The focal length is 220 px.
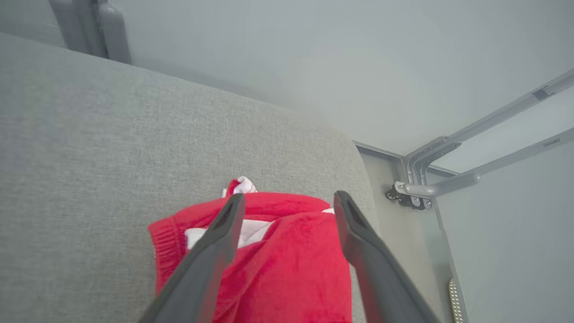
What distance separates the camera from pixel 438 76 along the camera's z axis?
1.752ft

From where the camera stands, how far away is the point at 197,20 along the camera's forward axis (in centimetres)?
41.5

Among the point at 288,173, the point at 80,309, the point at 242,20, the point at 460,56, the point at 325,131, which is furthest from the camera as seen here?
the point at 460,56

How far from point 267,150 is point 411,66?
44.1cm

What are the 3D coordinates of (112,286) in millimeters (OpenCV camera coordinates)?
(-123, 89, 152)

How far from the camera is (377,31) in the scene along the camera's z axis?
1.427 ft

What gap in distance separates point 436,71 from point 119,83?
0.62 metres

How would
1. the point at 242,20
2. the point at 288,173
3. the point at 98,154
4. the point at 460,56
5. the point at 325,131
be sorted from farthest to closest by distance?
the point at 460,56
the point at 242,20
the point at 325,131
the point at 288,173
the point at 98,154

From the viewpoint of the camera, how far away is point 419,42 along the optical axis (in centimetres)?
45.5

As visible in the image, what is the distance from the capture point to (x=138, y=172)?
0.642 ft

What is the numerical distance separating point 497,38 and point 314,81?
0.39 m

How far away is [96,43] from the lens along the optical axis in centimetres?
44.5

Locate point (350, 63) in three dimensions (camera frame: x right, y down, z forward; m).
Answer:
(0.146, -0.223, 0.505)

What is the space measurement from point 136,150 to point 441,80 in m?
0.66

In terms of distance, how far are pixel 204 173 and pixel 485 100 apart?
0.76 metres

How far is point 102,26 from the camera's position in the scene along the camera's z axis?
41.8 centimetres

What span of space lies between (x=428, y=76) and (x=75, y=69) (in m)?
0.66

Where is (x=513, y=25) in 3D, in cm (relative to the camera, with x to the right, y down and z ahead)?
(45.4, -27.1, 41.4)

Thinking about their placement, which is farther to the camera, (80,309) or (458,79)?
(458,79)

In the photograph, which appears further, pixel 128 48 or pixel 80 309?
pixel 128 48

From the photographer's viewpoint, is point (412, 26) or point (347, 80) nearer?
point (412, 26)

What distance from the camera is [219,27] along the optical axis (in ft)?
1.40

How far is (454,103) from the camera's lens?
0.62m
